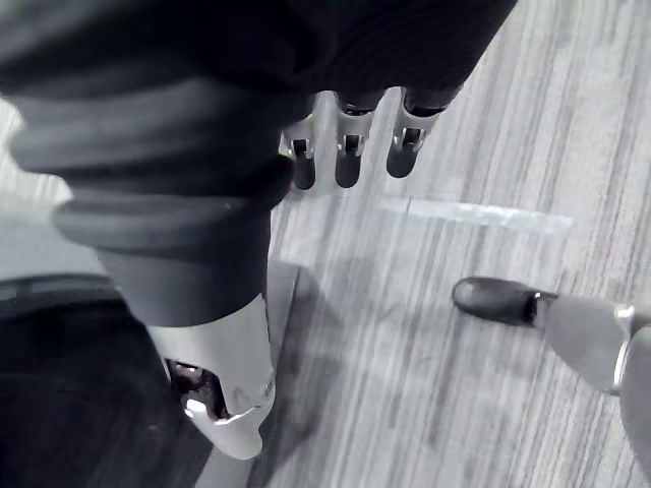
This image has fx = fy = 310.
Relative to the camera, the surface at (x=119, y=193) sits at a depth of 2.1 inches.
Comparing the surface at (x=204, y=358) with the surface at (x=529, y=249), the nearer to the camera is the surface at (x=204, y=358).
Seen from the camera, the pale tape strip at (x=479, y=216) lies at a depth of 21.2 inches.
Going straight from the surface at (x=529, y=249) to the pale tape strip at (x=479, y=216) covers 3.7 inches.
